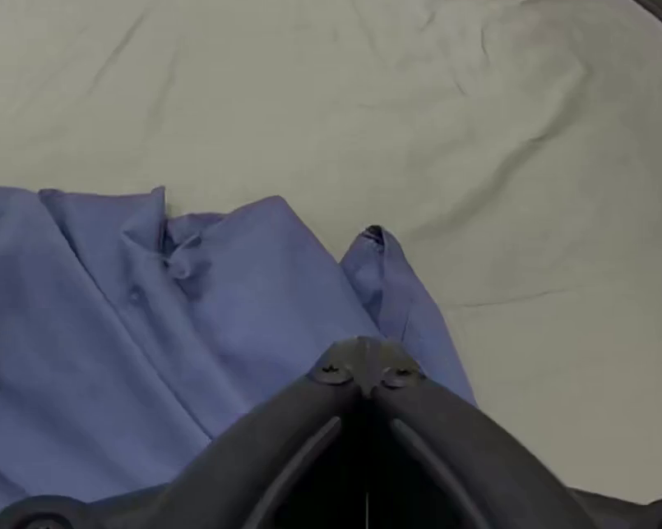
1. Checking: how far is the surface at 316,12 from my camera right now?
0.664 meters.
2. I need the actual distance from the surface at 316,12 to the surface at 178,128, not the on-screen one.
Best guess: 0.346 meters.
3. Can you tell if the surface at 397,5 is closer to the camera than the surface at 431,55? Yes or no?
no
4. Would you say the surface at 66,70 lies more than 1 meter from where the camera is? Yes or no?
no
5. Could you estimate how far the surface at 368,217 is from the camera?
The surface at 368,217 sits about 0.375 meters away.
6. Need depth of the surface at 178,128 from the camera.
The surface at 178,128 sits about 0.474 meters away.
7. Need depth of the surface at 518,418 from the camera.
I'd estimate 0.262 meters.
